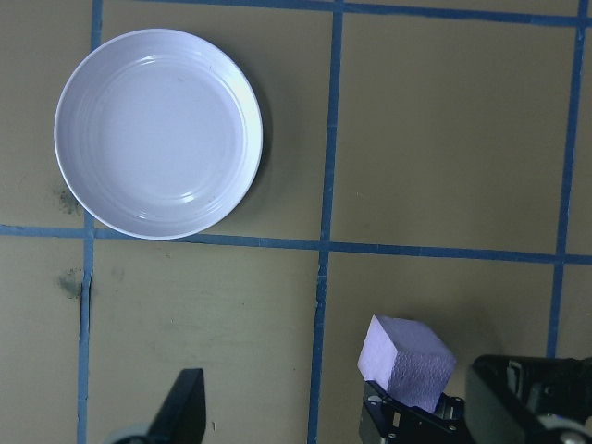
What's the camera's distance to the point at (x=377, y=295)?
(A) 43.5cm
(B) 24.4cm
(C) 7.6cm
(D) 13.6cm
(A) 43.5cm
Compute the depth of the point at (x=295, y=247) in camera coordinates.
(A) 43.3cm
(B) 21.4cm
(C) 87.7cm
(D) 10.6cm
(A) 43.3cm
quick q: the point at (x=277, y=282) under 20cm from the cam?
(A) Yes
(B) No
(B) No
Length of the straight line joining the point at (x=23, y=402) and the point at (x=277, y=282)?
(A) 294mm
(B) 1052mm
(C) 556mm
(A) 294mm
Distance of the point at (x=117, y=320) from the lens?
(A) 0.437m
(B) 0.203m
(A) 0.437m
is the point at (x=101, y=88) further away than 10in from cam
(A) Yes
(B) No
(A) Yes
